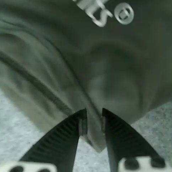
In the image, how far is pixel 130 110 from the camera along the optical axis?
0.150 meters

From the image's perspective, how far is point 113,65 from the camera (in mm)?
140

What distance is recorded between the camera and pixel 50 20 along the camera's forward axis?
129 mm

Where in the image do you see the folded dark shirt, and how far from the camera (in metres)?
(125, 64), 0.140 metres

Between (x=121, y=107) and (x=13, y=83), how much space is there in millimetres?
101

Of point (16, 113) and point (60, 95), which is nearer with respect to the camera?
point (60, 95)

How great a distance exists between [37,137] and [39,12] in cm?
12.9

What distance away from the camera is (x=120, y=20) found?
0.127m

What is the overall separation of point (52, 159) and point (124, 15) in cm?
11.1

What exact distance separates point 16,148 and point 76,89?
0.108 metres

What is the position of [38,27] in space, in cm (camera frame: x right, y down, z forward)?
(-3.8, -4.7, 13.3)

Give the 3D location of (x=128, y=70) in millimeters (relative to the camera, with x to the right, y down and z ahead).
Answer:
(38, -14, 141)

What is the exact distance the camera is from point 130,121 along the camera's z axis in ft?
0.509

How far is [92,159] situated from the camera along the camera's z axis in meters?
0.197

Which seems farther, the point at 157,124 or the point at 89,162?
the point at 89,162

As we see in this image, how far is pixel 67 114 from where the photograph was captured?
15.6 cm

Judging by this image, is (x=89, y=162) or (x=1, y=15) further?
(x=89, y=162)

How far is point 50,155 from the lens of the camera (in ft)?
0.280
